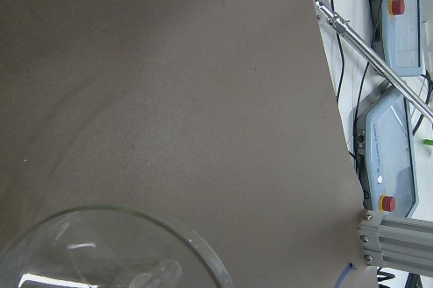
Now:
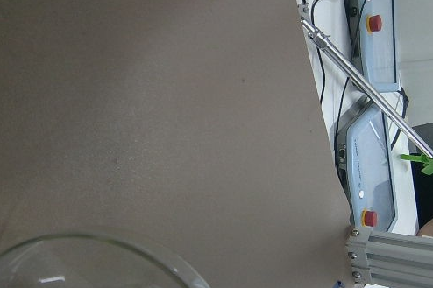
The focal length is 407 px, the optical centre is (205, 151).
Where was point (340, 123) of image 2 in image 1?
[359, 109]
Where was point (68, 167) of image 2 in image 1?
[92, 152]
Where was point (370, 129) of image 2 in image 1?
[391, 115]
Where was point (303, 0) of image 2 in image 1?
out of view
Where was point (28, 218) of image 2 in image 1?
[57, 197]
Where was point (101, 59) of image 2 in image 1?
[120, 54]
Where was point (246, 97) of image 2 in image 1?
[259, 86]
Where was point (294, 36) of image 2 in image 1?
[308, 25]
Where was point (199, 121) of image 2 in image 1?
[212, 109]
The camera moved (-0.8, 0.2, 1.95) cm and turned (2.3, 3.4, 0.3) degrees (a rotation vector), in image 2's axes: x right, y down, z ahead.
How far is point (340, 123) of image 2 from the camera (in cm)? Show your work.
In image 1: (359, 109)
Lens distortion: small
With the camera's turn undone = (359, 109) rotated by (-2.3, -3.4, -0.3) degrees = (331, 125)
Parallax in x = 331 - 340 = -9 px, too small to triangulate
Estimated depth ~ 71.4 cm
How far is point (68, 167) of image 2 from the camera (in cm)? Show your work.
In image 1: (92, 152)
Lens distortion: small
With the camera's turn undone = (92, 152) rotated by (-2.3, -3.4, -0.3) degrees = (65, 169)
Parallax in x = 65 - 68 = -3 px, too small to triangulate
Estimated depth ~ 19.7 cm
